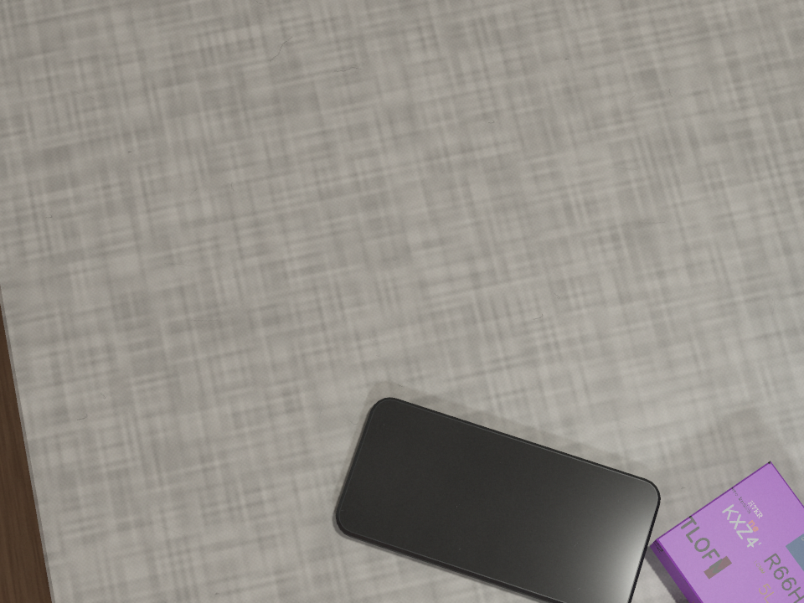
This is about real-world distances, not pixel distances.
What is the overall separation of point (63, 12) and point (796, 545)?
1.539 feet

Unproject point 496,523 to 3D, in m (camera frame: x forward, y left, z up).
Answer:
(0.886, -0.046, -0.108)

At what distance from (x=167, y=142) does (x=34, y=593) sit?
919 mm

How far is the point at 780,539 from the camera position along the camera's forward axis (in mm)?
866

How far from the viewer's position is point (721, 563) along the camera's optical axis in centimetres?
86.3

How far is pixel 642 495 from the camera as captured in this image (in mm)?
889

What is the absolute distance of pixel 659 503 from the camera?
35.03 inches

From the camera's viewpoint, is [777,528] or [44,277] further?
[44,277]

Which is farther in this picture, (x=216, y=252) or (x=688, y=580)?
(x=216, y=252)

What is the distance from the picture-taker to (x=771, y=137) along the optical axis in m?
0.949

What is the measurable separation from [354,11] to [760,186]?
23.3 centimetres

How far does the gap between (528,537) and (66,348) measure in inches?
9.87

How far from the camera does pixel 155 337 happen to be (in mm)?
921

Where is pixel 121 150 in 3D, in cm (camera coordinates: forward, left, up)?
(94.8, 14.6, 7.9)

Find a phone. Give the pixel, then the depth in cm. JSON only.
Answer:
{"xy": [497, 507], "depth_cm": 88.8}

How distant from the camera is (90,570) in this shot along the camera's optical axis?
0.889 meters

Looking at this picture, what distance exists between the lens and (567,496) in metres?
0.890

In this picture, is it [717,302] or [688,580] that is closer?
[688,580]
